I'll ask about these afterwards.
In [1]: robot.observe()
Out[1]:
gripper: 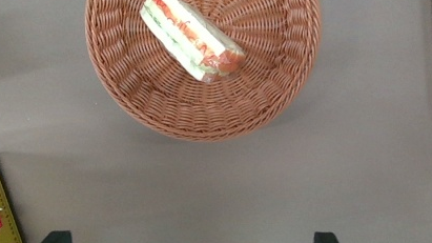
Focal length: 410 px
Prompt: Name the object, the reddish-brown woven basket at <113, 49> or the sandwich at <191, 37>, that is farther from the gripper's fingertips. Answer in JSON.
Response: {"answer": "reddish-brown woven basket"}

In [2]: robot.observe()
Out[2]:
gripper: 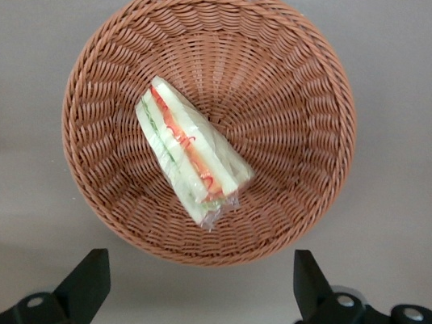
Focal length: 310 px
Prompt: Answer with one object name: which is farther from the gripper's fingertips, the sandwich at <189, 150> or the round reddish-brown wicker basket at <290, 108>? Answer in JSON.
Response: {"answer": "round reddish-brown wicker basket"}

